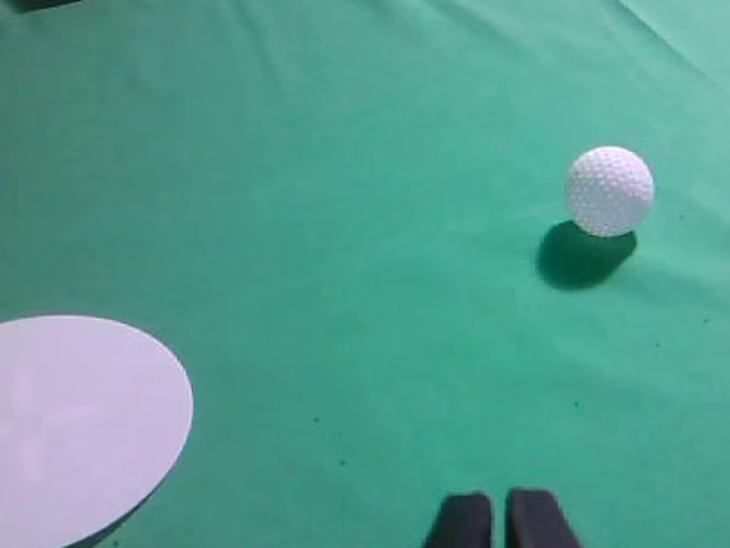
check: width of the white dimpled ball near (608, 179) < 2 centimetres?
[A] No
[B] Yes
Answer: A
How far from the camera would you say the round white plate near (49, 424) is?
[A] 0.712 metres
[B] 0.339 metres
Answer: B
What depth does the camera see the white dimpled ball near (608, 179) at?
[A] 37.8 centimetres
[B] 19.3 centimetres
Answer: A
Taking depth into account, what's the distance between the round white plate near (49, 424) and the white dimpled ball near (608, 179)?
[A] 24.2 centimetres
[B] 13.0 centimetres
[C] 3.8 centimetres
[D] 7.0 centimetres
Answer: A
